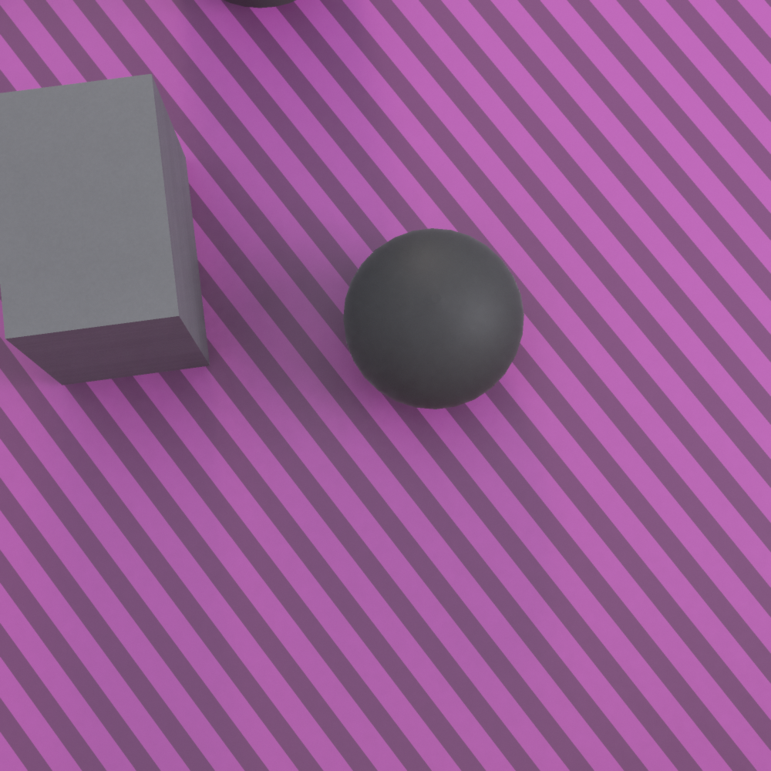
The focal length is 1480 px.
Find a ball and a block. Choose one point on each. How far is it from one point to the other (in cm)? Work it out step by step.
Ball: at (433, 318), depth ≈ 33.1 cm
Block: at (98, 233), depth ≈ 32.0 cm
Offset in the image plane ≈ 7.5 cm
Depth offset = 33.1 − 32.0 = 1.1 cm
Total distance = √(offset in the image plane² + depth offset²) = √(7.5² + 1.1²) = 7.6 cm
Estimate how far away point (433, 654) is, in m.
0.360
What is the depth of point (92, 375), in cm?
36.4
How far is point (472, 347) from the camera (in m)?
0.334
